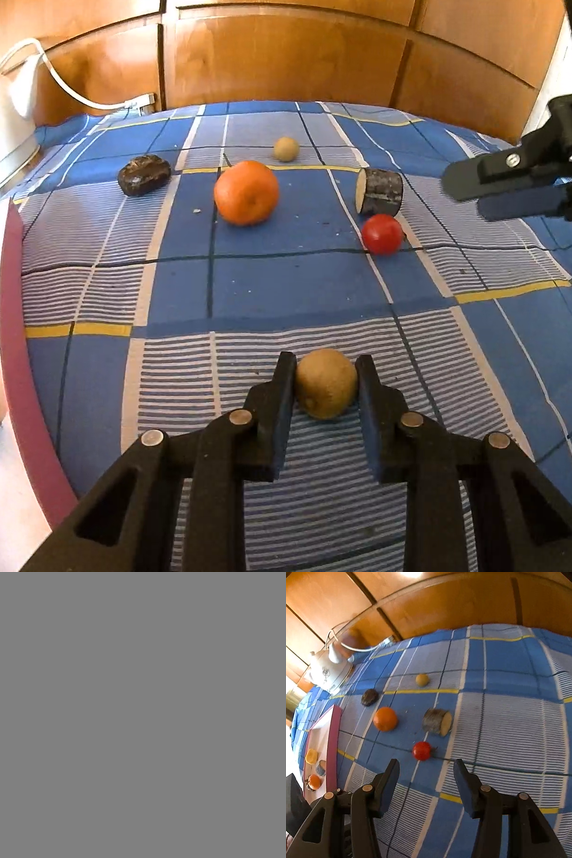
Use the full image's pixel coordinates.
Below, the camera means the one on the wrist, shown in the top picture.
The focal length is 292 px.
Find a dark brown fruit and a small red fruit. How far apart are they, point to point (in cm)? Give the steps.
Dark brown fruit: at (144, 174), depth ≈ 17.3 cm
Small red fruit: at (382, 234), depth ≈ 16.6 cm
Gap in the image plane ≈ 17.4 cm
Depth gap = 17.3 - 16.6 = 0.7 cm
Straight-line distance = √(gap in the image plane² + depth gap²) = √(17.4² + 0.7²) = 17.4 cm
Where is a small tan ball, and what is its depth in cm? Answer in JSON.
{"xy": [286, 149], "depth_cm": 23.5}
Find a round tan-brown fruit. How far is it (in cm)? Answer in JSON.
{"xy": [326, 390], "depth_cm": 9.8}
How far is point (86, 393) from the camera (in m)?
0.090
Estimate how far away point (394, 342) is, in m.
0.139
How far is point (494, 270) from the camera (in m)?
0.190
